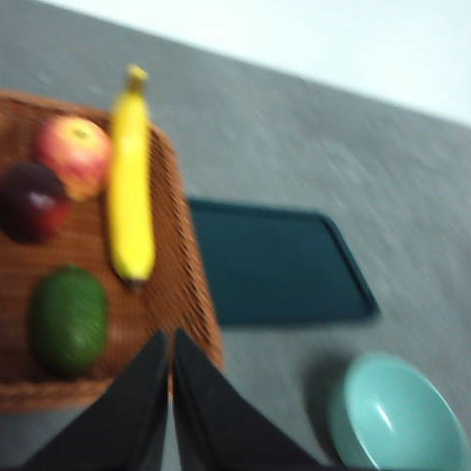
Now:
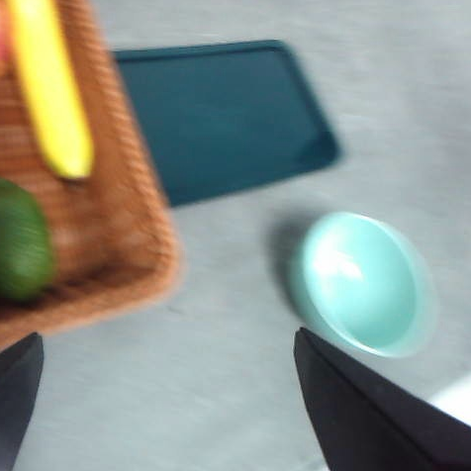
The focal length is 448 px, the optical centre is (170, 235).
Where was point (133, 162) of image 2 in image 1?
[192, 272]
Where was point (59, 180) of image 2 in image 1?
[121, 282]
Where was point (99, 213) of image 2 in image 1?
[150, 315]
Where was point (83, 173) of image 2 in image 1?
[145, 276]
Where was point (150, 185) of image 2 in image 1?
[204, 294]
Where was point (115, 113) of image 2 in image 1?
[181, 232]
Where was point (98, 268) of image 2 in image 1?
hidden
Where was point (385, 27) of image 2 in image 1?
[415, 218]
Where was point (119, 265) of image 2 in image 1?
hidden
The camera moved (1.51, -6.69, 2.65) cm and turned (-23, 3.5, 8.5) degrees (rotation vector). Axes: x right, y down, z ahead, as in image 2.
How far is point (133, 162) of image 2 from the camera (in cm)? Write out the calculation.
In image 1: (192, 272)
Lens distortion: small
Without the rotation = (192, 272) rotated by (23, -3.5, -8.5) degrees = (156, 86)
Shift in y = 86 - 162 = -76 px
Pixels from centre = 86 - 235 = -149 px
Depth = (focal length × move down - pixels from centre × move ahead) / shift = (448 × (-6.69) - (-149) × 2.65) / (-76) = (-2997.12 - (-394.85)) / (-76) = -2602.27 / (-76) = 34.2 cm
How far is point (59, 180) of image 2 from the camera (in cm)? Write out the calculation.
In image 1: (121, 282)
Lens distortion: small
Without the rotation = (121, 282) rotated by (23, -3.5, -8.5) degrees = (84, 108)
Shift in y = 108 - 180 = -72 px
Pixels from centre = 108 - 235 = -127 px
Depth = (focal length × move down - pixels from centre × move ahead) / shift = (448 × (-6.69) - (-127) × 2.65) / (-72) = (-2997.12 - (-336.55)) / (-72) = -2660.57 / (-72) = 37.0 cm
